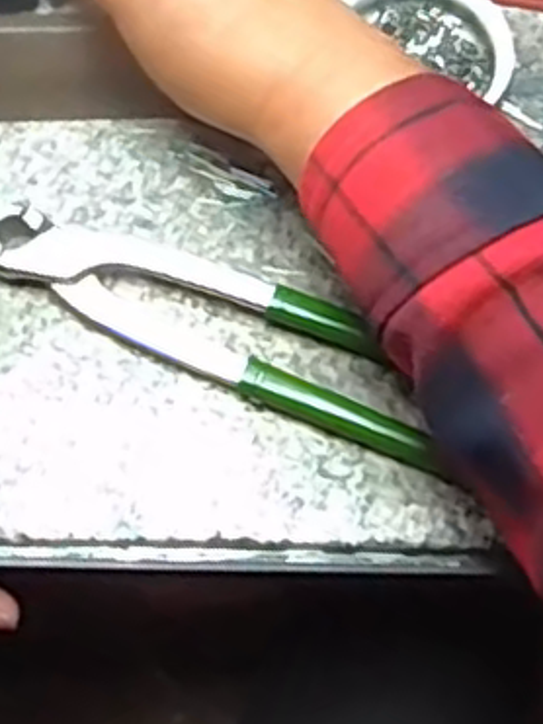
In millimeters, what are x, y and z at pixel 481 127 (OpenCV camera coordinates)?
(61, -68, 312)

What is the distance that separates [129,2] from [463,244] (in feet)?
0.45

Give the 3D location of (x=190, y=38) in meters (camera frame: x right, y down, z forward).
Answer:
(-0.026, -0.103, 0.338)

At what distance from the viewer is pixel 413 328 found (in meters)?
0.31

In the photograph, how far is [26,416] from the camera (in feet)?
1.27

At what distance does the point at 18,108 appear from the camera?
417mm

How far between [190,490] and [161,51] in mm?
146

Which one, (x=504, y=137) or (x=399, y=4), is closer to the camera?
(x=504, y=137)

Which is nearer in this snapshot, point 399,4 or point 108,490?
point 108,490

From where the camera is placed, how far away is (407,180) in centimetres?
30.8

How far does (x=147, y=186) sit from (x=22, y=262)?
5.8 centimetres

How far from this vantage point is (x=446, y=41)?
427mm

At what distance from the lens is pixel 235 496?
0.38 meters

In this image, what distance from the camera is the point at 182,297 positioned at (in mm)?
399

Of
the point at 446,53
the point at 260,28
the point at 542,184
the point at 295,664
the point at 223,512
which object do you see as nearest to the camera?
the point at 542,184

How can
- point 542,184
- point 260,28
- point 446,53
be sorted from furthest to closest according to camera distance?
point 446,53, point 260,28, point 542,184

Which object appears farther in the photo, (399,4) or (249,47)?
(399,4)

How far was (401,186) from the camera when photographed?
12.14 inches

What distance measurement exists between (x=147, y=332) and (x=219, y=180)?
0.221 feet

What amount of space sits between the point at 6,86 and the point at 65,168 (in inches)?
1.56

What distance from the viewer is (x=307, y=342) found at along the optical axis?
39.7 cm

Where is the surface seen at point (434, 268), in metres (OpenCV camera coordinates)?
(0.045, -0.026, 0.303)
